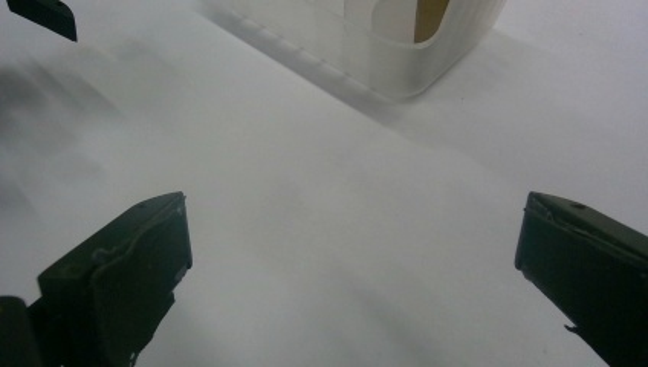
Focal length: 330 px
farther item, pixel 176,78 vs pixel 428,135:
Pixel 176,78.
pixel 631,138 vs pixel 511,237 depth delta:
2.9cm.
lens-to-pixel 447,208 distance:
19.0cm.
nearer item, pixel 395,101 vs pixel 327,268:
Pixel 327,268.
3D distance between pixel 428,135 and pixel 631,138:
12.6cm.
